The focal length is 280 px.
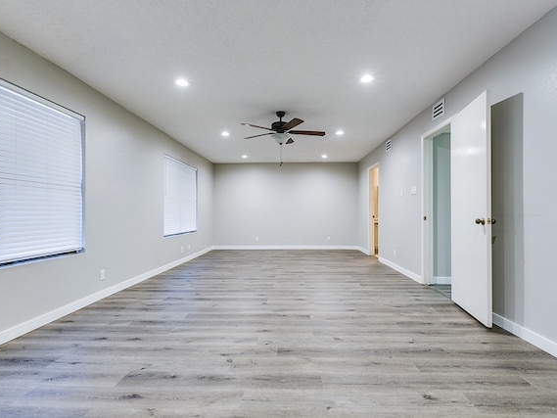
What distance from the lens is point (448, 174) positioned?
3984mm

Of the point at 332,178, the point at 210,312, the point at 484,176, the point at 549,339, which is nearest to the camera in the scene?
the point at 549,339

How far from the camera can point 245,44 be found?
2413 millimetres

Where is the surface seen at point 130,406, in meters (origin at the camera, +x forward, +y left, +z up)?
(1.51, 0.79, -1.06)

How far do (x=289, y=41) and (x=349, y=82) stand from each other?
1.02 meters

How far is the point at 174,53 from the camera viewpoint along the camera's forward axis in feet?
8.40

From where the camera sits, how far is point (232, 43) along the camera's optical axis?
2.40 meters

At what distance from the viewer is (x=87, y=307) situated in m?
3.10

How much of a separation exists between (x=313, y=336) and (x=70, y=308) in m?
2.53

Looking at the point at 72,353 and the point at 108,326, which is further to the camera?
the point at 108,326

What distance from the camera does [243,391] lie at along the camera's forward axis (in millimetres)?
1631

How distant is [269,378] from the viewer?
5.74 feet

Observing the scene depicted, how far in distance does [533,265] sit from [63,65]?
460 centimetres

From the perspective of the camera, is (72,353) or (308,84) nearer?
(72,353)

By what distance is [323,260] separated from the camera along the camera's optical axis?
6.16 metres

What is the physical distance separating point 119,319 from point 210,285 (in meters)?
1.43

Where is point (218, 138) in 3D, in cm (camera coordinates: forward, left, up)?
(546, 117, 138)

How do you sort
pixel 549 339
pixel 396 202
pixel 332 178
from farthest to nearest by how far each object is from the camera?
pixel 332 178, pixel 396 202, pixel 549 339

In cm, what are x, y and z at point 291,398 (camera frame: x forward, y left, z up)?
(156, -7, -106)

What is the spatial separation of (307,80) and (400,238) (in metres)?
3.26

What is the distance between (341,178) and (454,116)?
508 cm

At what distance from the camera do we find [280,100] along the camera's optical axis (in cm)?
361
